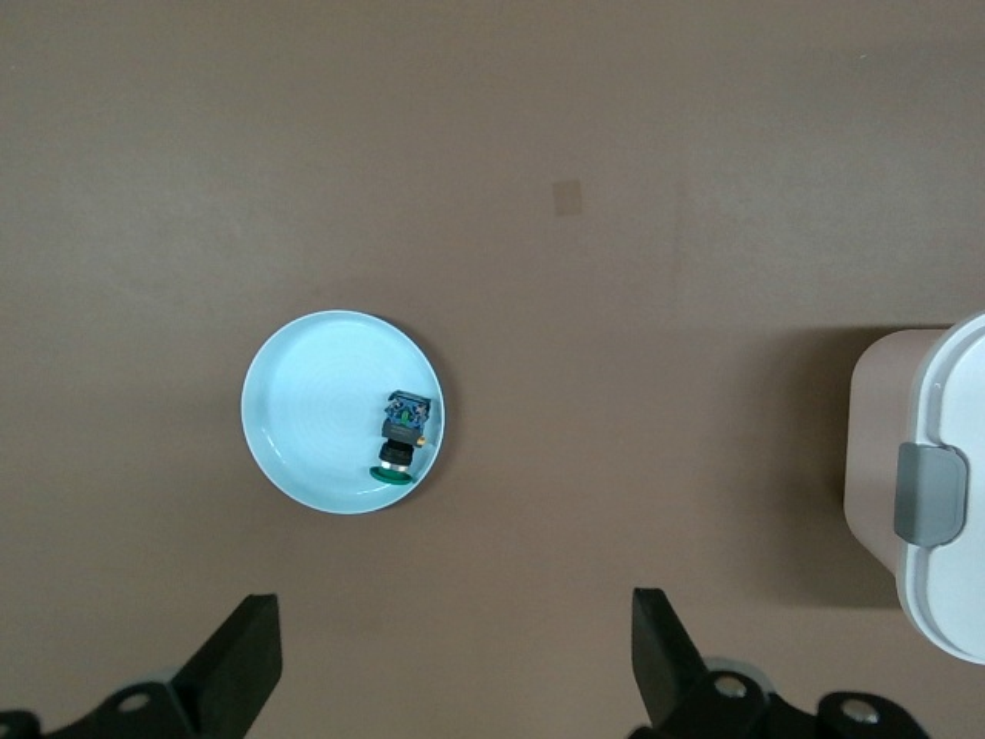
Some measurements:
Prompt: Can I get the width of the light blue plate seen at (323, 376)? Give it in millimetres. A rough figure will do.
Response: 183 mm

